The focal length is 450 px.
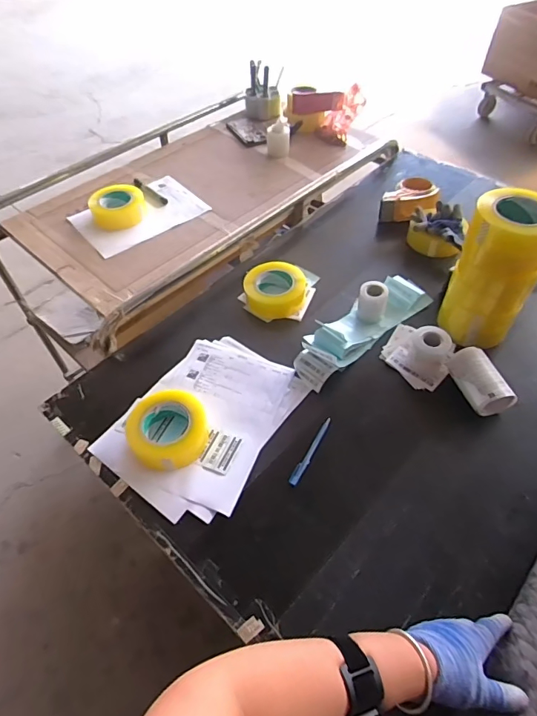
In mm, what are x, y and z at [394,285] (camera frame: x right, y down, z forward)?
(270, -155, 956)

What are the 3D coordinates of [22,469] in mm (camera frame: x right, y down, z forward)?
(-999, 454, 1809)

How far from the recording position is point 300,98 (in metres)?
1.490

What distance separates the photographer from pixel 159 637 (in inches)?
52.51

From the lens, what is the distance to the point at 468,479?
0.688 metres

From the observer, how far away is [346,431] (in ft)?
2.507

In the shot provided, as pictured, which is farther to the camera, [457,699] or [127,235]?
[127,235]

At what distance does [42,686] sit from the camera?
127.7 cm

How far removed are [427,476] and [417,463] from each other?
0.083 feet

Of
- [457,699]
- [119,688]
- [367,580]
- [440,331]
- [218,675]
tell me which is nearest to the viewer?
[218,675]

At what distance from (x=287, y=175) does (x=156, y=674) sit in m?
1.501

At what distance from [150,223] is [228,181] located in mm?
294

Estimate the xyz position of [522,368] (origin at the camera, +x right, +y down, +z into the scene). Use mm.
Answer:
(494, 21, 865)

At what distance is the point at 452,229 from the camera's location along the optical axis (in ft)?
3.423

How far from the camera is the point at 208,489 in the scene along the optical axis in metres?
0.699

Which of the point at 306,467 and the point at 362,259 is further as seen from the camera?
the point at 362,259

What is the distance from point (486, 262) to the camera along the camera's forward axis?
75.9 cm

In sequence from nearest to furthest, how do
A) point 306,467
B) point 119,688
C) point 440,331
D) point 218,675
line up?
1. point 218,675
2. point 306,467
3. point 440,331
4. point 119,688

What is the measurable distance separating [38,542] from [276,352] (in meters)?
1.246

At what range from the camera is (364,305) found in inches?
36.07

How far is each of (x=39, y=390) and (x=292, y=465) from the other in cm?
162.7

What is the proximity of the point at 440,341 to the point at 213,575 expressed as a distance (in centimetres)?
54.3

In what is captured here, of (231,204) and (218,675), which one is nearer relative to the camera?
(218,675)
